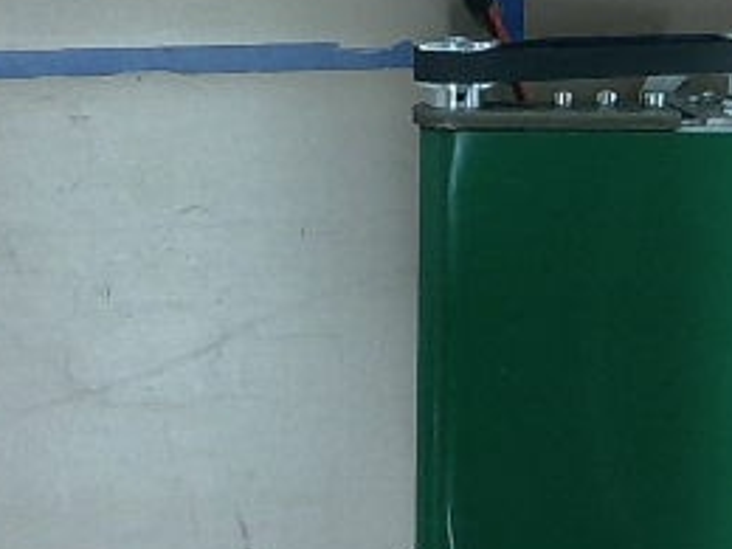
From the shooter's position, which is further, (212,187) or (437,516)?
(212,187)

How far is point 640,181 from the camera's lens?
416mm

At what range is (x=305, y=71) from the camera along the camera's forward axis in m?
0.48

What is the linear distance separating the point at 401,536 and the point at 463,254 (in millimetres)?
153

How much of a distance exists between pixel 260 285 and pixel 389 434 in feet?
0.26

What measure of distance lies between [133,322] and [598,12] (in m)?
0.21

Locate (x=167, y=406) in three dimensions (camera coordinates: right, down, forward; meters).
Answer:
(-0.077, 0.051, 0.512)

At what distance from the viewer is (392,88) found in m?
0.48

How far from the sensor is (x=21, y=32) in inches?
18.67

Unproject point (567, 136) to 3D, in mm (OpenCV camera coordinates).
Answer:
(64, -44, 412)

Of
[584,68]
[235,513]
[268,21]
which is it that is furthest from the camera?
[235,513]

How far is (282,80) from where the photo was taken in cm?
47.9

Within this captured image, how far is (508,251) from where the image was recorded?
0.42 meters

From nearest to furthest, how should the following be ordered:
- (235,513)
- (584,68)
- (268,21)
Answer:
(584,68) → (268,21) → (235,513)

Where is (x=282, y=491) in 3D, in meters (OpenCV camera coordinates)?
(-0.032, 0.084, 0.522)

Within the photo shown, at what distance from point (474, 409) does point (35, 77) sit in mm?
202

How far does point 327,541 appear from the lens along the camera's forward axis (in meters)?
0.53

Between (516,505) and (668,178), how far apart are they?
0.12 meters

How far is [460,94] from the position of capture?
415 millimetres

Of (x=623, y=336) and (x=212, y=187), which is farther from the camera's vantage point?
(x=212, y=187)

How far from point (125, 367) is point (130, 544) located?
0.239 feet

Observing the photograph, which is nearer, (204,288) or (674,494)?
(674,494)

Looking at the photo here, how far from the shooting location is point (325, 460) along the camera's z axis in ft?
1.70
